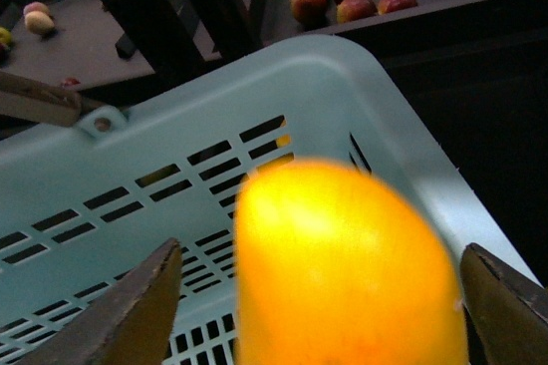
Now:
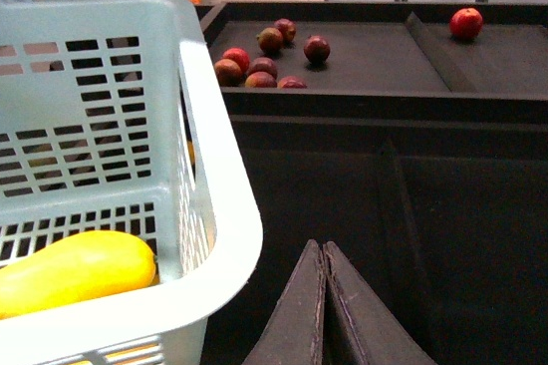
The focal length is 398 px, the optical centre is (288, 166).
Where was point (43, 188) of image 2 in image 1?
[199, 293]
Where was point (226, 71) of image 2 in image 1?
[308, 4]
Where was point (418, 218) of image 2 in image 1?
out of view
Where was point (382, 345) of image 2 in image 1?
on the gripper
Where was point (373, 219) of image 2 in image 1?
out of view
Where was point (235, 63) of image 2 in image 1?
out of view
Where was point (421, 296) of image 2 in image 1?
out of view
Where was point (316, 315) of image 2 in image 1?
on the gripper
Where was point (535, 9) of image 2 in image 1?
out of view
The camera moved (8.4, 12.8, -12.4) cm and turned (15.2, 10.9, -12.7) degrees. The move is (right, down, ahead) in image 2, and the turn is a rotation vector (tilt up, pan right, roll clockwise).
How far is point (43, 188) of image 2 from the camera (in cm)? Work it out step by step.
Same point in image 1: (199, 293)
Lens distortion: small
Corrected for the turn = (199, 293) rotated by (-15.2, -10.9, 12.7) degrees = (51, 400)
Disparity in y = 400 - 188 = 212 px
Pixels from centre = 400 - 166 = 234 px
Depth = (focal length × move down - pixels from centre × move ahead) / disparity = (398 × 12.8 - 234 × (-12.4)) / 212 = (5094.4 - (-2901.6)) / 212 = 7996 / 212 = 37.7 cm
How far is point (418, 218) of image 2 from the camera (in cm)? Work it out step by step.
Same point in image 1: out of view, so can't triangulate
Estimated depth ≈ 66.0 cm
